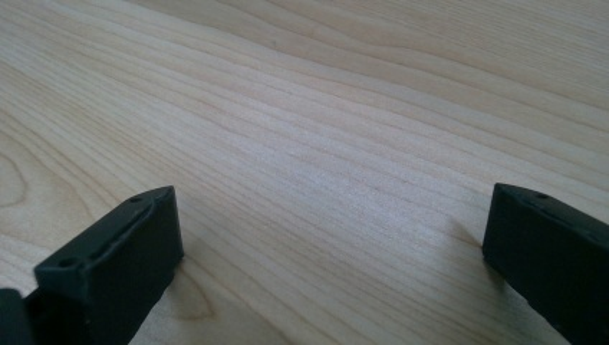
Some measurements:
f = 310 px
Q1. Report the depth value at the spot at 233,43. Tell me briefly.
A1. 13.9 cm, roughly.

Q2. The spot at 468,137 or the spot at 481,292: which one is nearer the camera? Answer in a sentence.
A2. The spot at 481,292 is the nearer one.

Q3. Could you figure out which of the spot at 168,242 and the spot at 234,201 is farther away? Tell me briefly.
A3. the spot at 234,201

